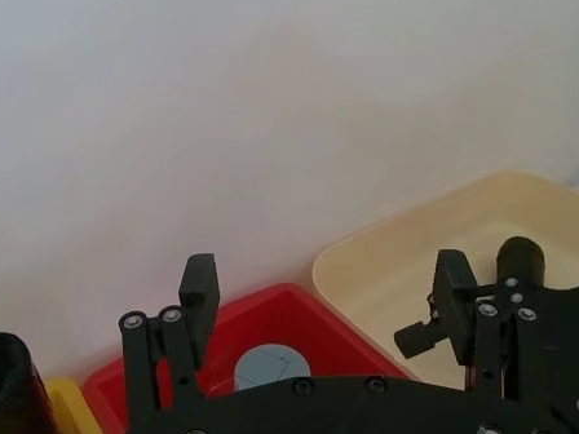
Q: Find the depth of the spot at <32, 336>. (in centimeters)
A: 30.8
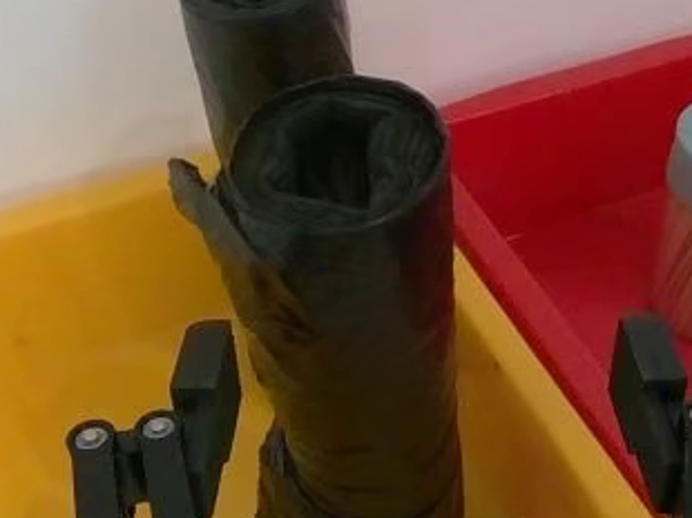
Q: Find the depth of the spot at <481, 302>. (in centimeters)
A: 26.9
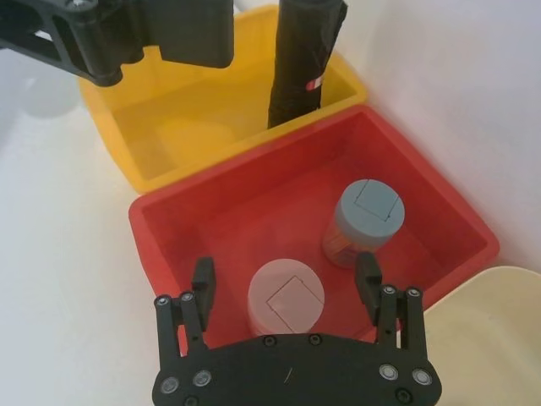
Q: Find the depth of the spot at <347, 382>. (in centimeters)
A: 10.0
